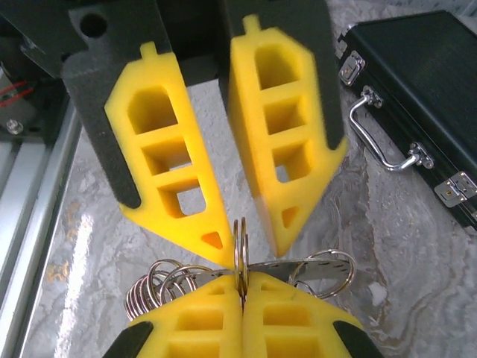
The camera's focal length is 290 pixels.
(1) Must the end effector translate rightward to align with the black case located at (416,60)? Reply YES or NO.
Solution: YES.
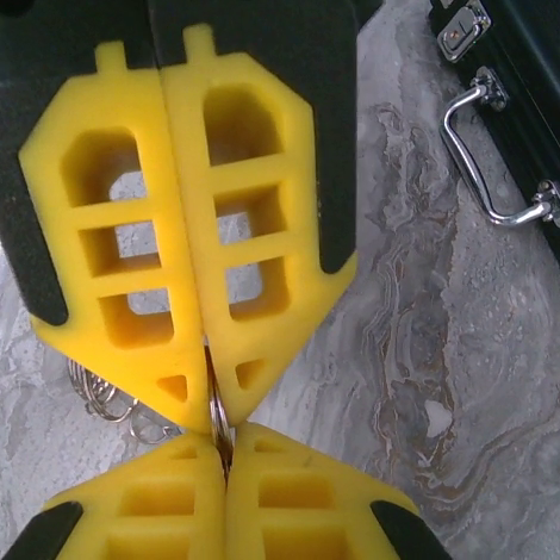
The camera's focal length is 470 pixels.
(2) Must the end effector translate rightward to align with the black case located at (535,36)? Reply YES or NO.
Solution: YES.
